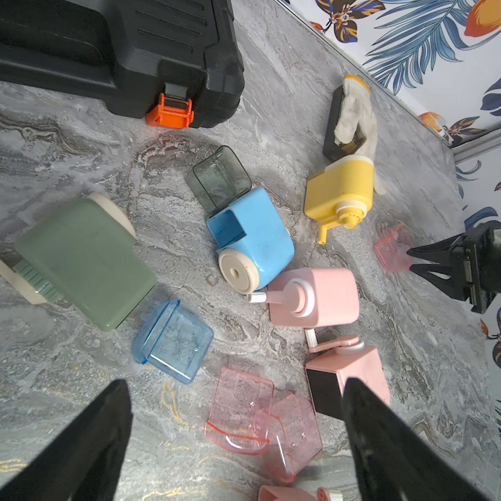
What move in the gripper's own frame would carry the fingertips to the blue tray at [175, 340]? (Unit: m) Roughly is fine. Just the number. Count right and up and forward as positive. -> -0.05, -0.09, 0.11
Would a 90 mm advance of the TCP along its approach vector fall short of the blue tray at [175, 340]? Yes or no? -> Yes.
